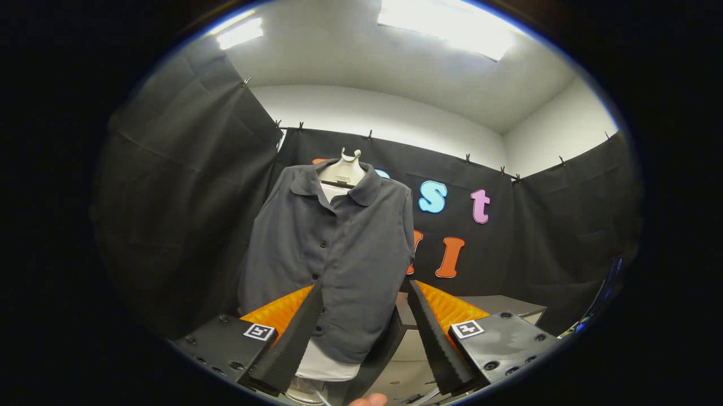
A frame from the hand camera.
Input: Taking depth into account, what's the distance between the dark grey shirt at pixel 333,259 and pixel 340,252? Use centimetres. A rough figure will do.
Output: 3 cm
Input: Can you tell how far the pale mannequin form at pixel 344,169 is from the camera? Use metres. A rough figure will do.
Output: 0.57 m
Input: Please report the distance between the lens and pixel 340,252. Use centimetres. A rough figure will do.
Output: 46 cm
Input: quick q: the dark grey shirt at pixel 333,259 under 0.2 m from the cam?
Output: no
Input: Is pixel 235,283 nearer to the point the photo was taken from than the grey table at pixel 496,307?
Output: no
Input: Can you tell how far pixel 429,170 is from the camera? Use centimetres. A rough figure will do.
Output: 133 cm
